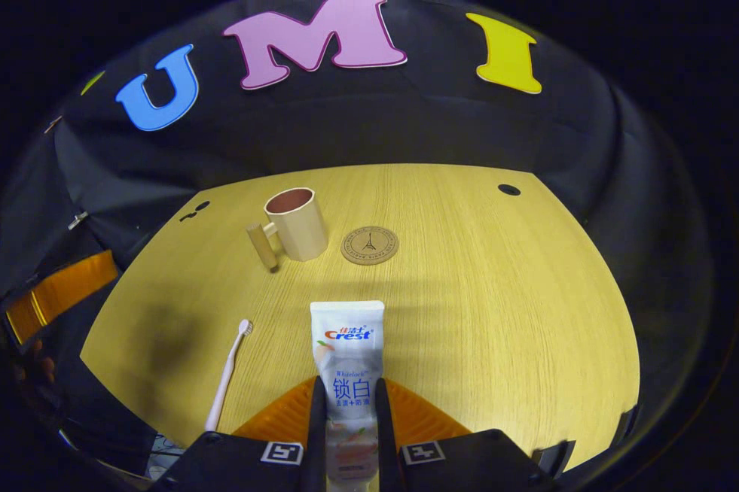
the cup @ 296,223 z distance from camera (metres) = 0.334
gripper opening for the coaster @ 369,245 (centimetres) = 9.3
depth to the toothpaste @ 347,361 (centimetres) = 13.2
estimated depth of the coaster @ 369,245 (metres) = 0.390
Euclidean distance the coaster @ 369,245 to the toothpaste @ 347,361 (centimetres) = 28.5
